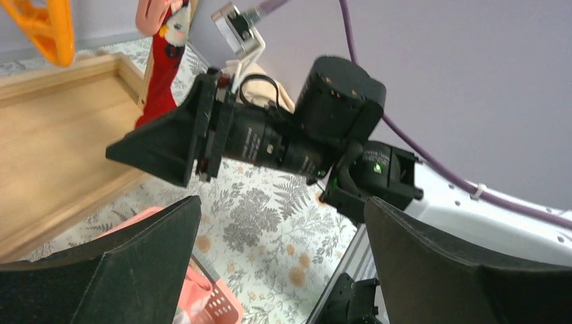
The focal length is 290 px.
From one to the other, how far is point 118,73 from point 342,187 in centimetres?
55.3

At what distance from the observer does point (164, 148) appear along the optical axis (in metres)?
0.255

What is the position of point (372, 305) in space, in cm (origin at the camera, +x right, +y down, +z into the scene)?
(13.6, 22.6, 46.4)

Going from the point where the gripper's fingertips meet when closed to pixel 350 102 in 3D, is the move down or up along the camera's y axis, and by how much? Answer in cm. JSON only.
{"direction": "up", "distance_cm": 6.6}

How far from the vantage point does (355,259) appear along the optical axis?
69.8 cm

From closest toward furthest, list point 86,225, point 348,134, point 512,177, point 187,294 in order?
point 348,134
point 187,294
point 86,225
point 512,177

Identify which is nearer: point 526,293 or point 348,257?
point 526,293

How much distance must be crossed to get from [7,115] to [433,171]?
2.009 feet

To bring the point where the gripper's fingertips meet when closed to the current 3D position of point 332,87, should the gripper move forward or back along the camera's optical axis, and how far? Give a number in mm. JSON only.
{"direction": "forward", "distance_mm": 67}

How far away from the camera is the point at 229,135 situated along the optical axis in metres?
0.256

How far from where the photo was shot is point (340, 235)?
712 mm

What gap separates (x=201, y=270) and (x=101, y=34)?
1.868 ft

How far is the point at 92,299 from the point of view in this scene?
66 millimetres

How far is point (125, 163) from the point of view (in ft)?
0.855

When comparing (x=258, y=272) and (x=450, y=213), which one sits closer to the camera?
(x=450, y=213)

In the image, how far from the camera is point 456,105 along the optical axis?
58.1 cm

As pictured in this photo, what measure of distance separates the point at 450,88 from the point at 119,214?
25.66 inches

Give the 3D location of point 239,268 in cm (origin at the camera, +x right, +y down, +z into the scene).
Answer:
(-8.8, 19.1, 53.3)

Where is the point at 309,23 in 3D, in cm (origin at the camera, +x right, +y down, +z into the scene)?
(5.0, -31.9, 64.9)

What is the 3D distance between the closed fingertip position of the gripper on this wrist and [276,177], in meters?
0.546

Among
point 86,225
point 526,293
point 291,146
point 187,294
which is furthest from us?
point 86,225

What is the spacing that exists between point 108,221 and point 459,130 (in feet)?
2.229

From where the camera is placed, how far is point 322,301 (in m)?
0.591

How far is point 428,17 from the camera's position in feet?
1.754

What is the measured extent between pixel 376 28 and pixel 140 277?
0.631 meters

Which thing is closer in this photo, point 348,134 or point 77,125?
point 348,134

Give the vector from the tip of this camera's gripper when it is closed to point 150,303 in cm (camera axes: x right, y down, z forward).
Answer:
(-4.3, 2.7, -5.4)
